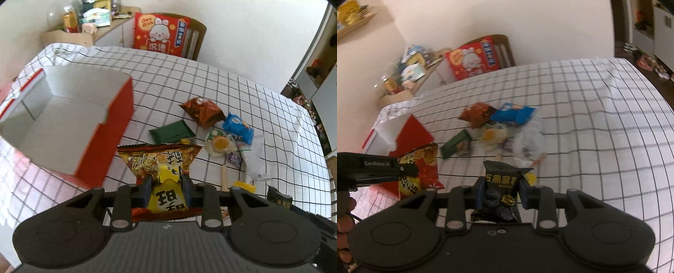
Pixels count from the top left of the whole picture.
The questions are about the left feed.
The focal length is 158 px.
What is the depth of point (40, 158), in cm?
27.0
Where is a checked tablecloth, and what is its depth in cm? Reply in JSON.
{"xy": [211, 88], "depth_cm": 44.7}
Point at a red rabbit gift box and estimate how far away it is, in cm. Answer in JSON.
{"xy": [160, 33], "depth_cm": 84.0}
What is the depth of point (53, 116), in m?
0.334
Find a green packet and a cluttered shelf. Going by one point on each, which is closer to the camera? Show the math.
Green packet: at (173, 133), depth ≈ 33.5 cm
Cluttered shelf: at (84, 23), depth ≈ 55.5 cm
Comparison: 33.5 < 55.5
Answer: green packet
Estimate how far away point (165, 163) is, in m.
0.139
